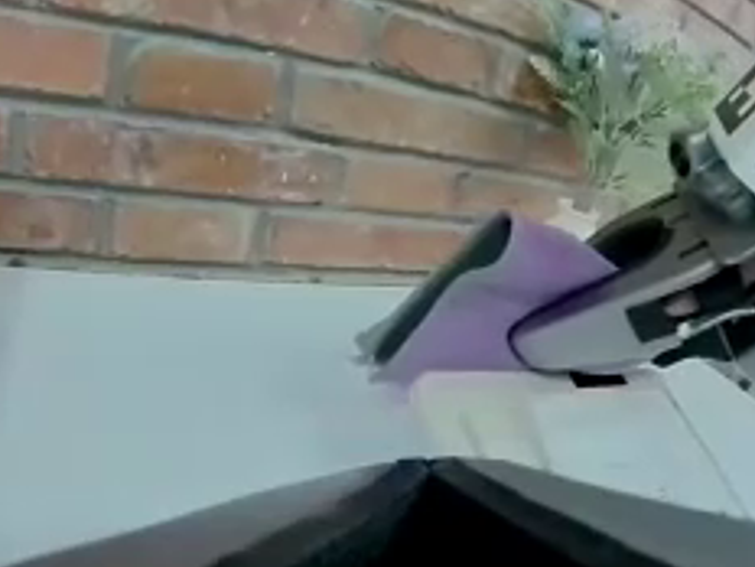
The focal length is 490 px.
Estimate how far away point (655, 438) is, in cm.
22.7
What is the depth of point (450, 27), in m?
0.398
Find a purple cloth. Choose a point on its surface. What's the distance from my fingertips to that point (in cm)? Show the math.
Where the fingertips would meet: at (451, 448), depth ≈ 11.0 cm
Purple cloth: at (519, 262), depth ≈ 21.0 cm
Forward = object depth - fingertip depth = 21.0 - 11.0 = 10.0 cm
Right of the fingertips ≈ 3.6 cm
Down from the fingertips ≈ -3.6 cm
Total distance = sqrt(forward^2 + right^2 + down^2) = sqrt(10.0^2 + 3.6^2 + (-3.6)^2) = 11.2 cm
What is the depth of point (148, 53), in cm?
30.7
